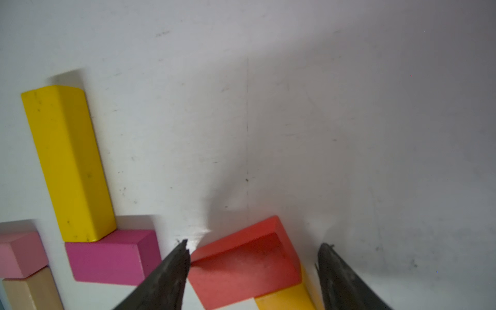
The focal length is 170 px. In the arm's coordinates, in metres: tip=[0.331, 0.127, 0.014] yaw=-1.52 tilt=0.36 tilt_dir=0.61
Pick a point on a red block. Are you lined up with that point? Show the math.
Red block: at (241, 265)
Spot straight below the gripper: (257, 255)
Error right in the picture ≈ -0.007 m
Error up in the picture ≈ -0.003 m
Picture right, in the arm's axes = (cos(yaw), sin(yaw)) = (cos(-1.52), sin(-1.52)) = (0.051, -0.999)
Picture up, in the arm's axes = (-sin(yaw), cos(yaw)) = (0.999, 0.051)
Move = error right × picture right + error up × picture up = -0.007 × (0.051, -0.999) + (-0.003) × (0.999, 0.051) = (-0.003, 0.007) m
Goal = tip + move = (0.331, 0.127) + (-0.003, 0.007) = (0.328, 0.134) m
Distance to move = √((-0.003)² + 0.007²) = 0.008 m
Lined up (within 0.02 m)? 0.008 < 0.02, so yes
